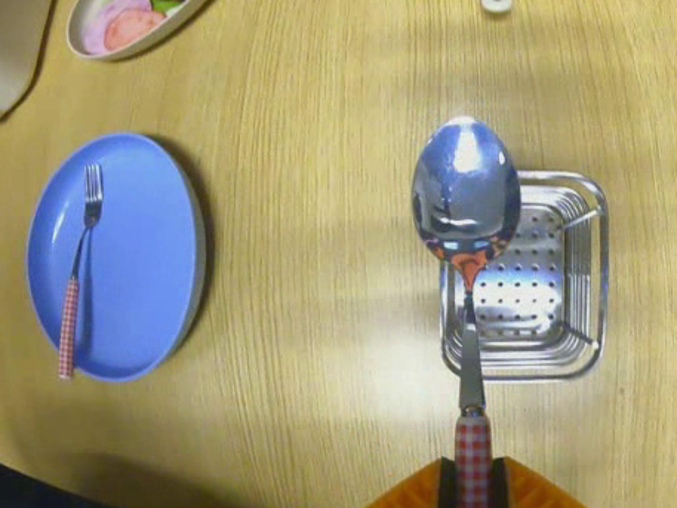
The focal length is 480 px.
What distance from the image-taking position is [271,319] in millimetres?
324

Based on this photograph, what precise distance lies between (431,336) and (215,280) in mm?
158

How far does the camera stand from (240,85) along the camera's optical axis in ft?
1.15

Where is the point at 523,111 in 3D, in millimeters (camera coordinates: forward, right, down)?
(281, 113, -106)

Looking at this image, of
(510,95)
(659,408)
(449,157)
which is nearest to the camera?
(449,157)

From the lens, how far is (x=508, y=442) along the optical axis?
26.6 centimetres

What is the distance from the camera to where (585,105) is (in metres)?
0.27

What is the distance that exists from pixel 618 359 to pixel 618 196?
0.381 feet

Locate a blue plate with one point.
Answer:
[144, 236]

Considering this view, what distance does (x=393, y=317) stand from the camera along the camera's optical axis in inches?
11.72

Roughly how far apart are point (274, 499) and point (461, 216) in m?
0.29

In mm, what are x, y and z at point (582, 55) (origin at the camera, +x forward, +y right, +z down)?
(272, 154, -158)

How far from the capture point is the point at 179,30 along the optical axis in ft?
1.24

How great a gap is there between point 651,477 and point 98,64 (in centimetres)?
61.0

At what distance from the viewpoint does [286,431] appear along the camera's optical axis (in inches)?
12.49

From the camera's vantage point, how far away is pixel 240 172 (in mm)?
341

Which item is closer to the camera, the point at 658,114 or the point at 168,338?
the point at 658,114

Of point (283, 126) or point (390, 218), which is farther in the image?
point (283, 126)

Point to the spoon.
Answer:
(465,208)

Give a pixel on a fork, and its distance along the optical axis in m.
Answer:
(73, 286), 0.354 m

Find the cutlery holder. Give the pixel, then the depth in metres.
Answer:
[551, 341], 0.260 metres
